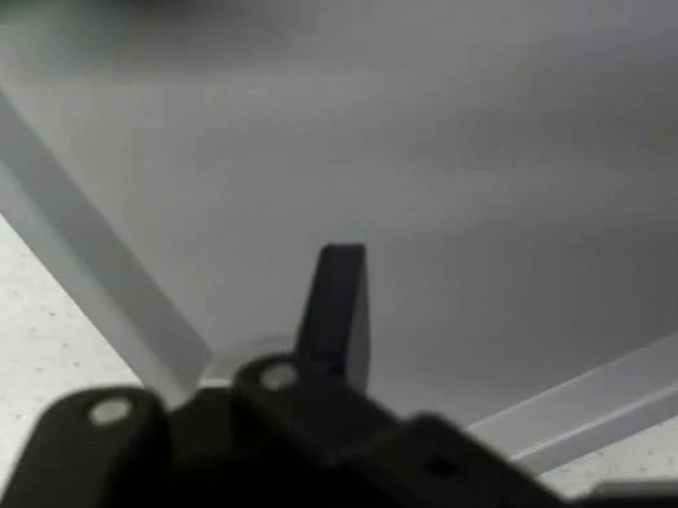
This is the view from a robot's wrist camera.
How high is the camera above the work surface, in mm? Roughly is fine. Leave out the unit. 289
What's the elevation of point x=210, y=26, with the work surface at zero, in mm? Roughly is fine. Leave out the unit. 0
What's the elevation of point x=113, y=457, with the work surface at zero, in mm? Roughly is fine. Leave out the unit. 212
